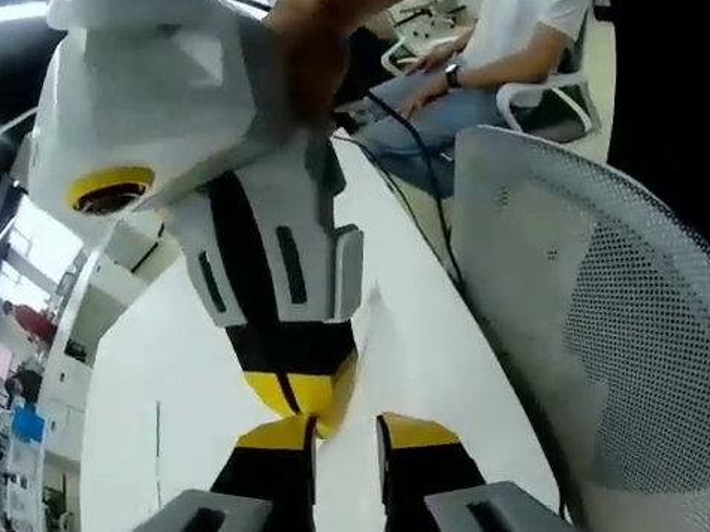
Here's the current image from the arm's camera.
(1) How far from the spot at (99,411) is the spot at (174,390)? Use centimetres.
Solution: Roughly 52.0 cm
(2) Now find how far the spot at (535,175) is from the spot at (372,203). Use centimetres.
Solution: Roughly 31.4 cm
(3) Range to the spot at (174,390)? Use centimetres.
Solution: Roughly 50.7 cm
(4) The spot at (217,471) is less than 64 cm from camera, true?
Solution: Yep
(5) From this vantage point, how far off is the spot at (589,325)? Use centimetres.
Solution: Roughly 18.1 cm
